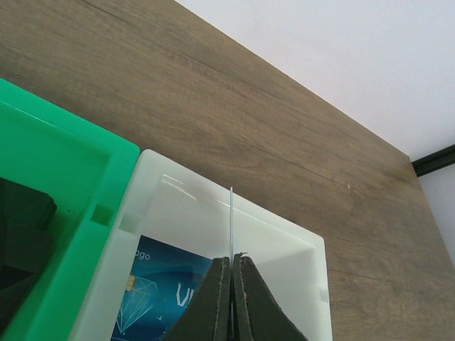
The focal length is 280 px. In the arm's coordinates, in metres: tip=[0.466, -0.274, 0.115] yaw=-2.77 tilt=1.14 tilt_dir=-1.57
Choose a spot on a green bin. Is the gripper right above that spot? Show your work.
Green bin: pixel (54, 153)
Spot straight below the gripper: (136, 303)
Error right in the image ≈ -0.062 m
Error up in the image ≈ 0.047 m
Image right, in the arm's axes = (cos(yaw), sin(yaw)) = (cos(-2.77), sin(-2.77)) = (-0.932, -0.363)
Image up, in the arm's axes = (-sin(yaw), cos(yaw)) = (0.363, -0.932)
Move = error right · image right + error up · image up = -0.062 · (-0.932, -0.363) + 0.047 · (0.363, -0.932) = (0.075, -0.021) m
Target = tip + move = (0.466, -0.274) + (0.075, -0.021) = (0.541, -0.295) m
Length of the move = √(0.075² + (-0.021)²) = 0.078 m
Lined up (within 0.02 m)? 0.078 ≥ 0.02, so no
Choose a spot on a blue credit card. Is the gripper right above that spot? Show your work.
Blue credit card: pixel (168, 273)
Spot straight below the gripper: (136, 303)
Error right in the image ≈ 0.017 m
Error up in the image ≈ 0.019 m
Image right, in the arm's axes = (cos(yaw), sin(yaw)) = (cos(-2.77), sin(-2.77)) = (-0.932, -0.363)
Image up, in the arm's axes = (-sin(yaw), cos(yaw)) = (0.363, -0.932)
Move = error right · image right + error up · image up = 0.017 · (-0.932, -0.363) + 0.019 · (0.363, -0.932) = (-0.009, -0.024) m
Target = tip + move = (0.466, -0.274) + (-0.009, -0.024) = (0.457, -0.298) m
Length of the move = √((-0.009)² + (-0.024)²) = 0.026 m
Lined up (within 0.02 m)? 0.026 ≥ 0.02, so no
